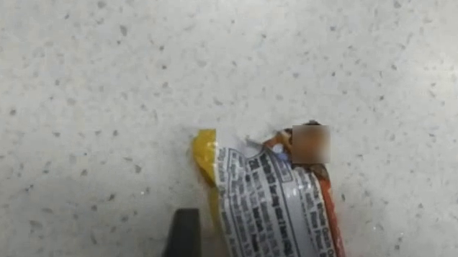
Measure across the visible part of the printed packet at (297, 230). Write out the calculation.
Physical span ≈ 3.8 cm
Opposite edges: (225, 243), (337, 224)
Apparent span = √((337 − 225)² + (243 − 224)²) = 114 px
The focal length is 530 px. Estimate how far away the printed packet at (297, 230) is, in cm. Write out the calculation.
Depth = focal length × physical span / apparent span = 530 × 3.8 / 114 = 17.7 cm
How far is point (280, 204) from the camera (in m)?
0.176
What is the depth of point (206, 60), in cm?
19.7
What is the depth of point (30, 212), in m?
0.199
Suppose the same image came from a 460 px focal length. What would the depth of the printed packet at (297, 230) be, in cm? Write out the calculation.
Depth = focal length × physical span / apparent span = 460 × 3.8 / 114 = 15.3 cm
